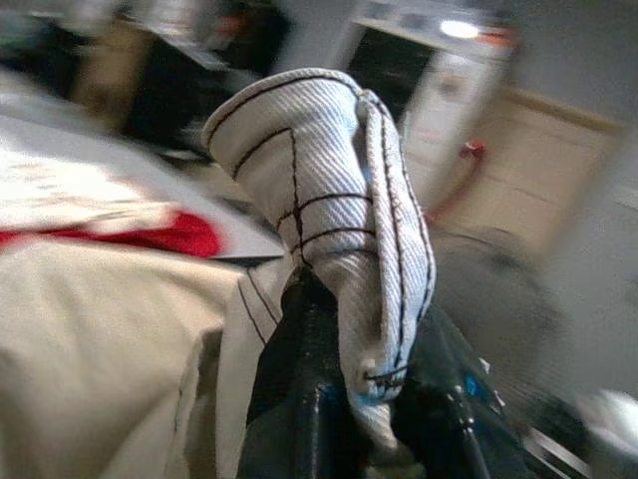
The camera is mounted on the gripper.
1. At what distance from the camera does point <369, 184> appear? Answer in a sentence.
It's about 6.8 cm away.
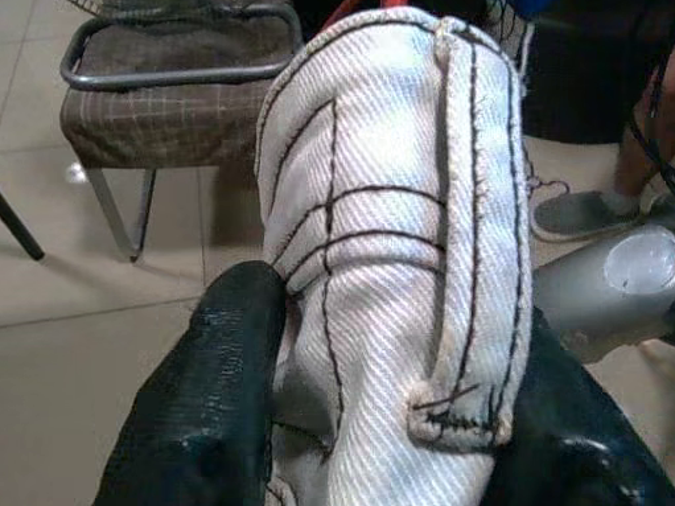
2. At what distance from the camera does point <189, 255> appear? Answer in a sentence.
It's about 104.6 cm away.
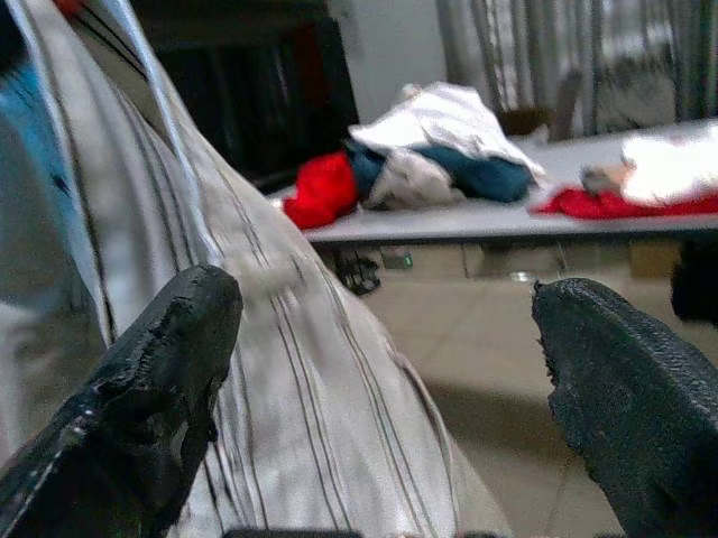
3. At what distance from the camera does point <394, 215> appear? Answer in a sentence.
It's about 85.2 cm away.
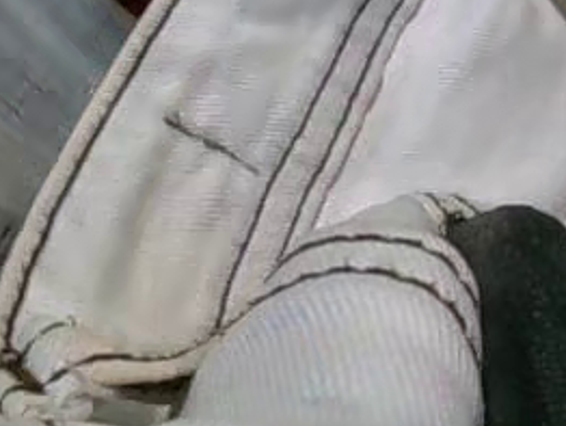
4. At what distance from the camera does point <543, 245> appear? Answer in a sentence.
It's about 7.5 cm away.
